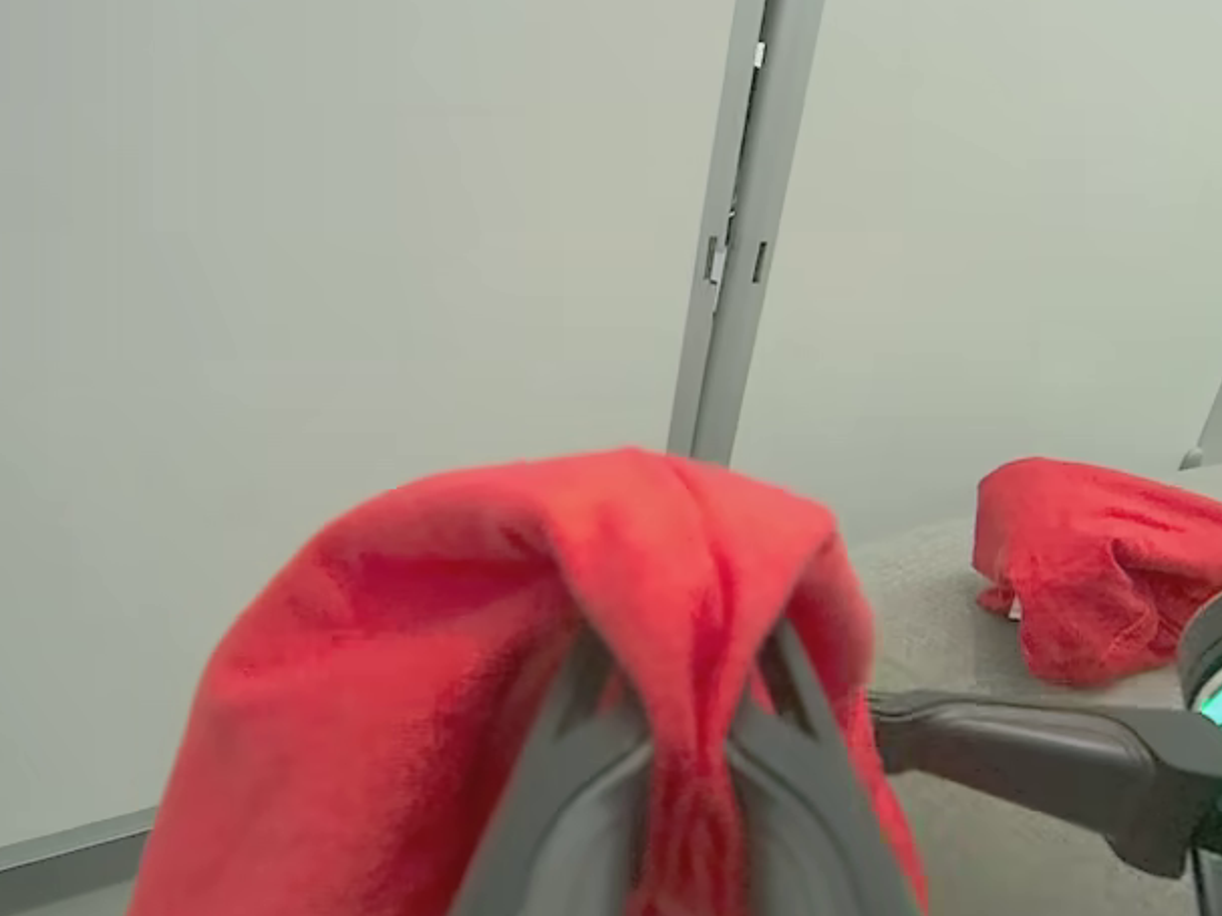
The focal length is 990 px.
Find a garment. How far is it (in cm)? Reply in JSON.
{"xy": [1106, 546], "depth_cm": 48.6}
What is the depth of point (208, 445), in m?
0.615
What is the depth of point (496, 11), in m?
0.610
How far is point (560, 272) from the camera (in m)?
0.716
